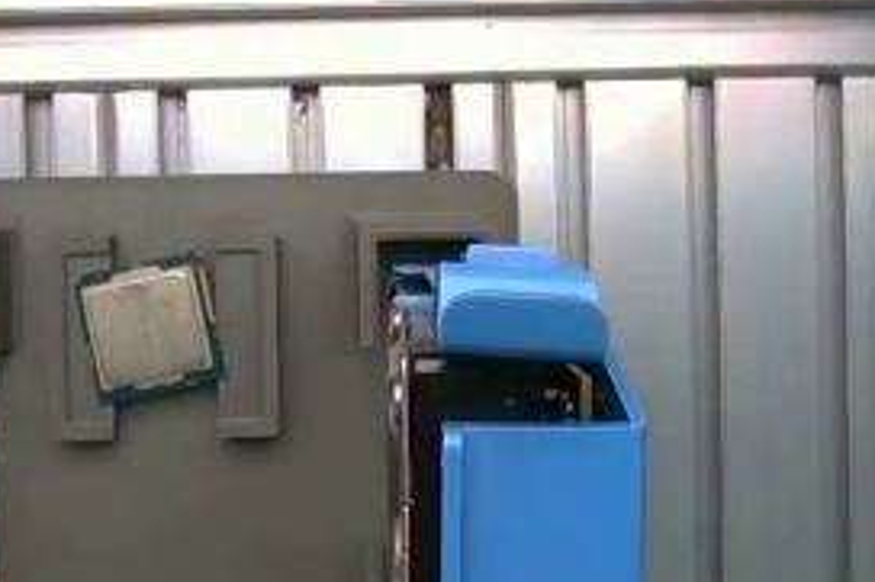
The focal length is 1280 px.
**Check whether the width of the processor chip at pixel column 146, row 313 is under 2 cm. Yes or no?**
no

